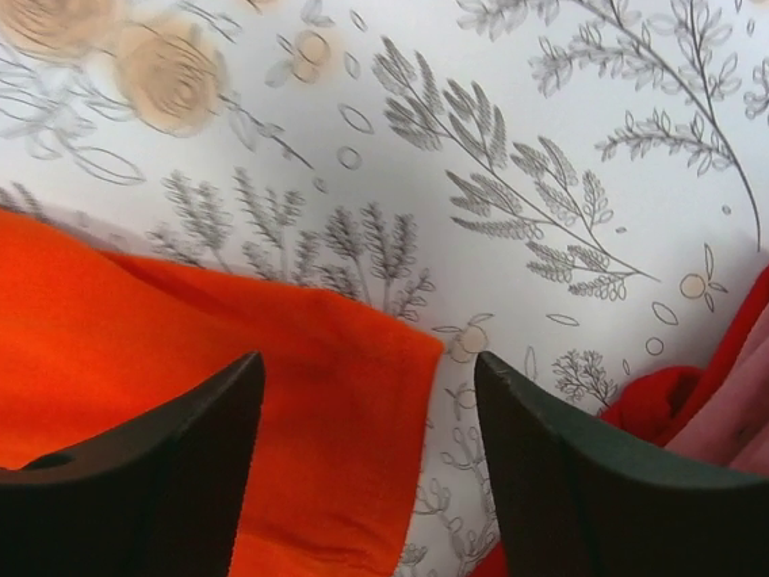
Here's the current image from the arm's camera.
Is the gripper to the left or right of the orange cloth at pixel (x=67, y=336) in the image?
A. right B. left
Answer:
A. right
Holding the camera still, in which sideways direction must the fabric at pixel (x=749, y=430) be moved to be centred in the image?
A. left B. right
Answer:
A. left
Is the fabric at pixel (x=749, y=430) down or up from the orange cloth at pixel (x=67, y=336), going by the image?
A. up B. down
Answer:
B. down
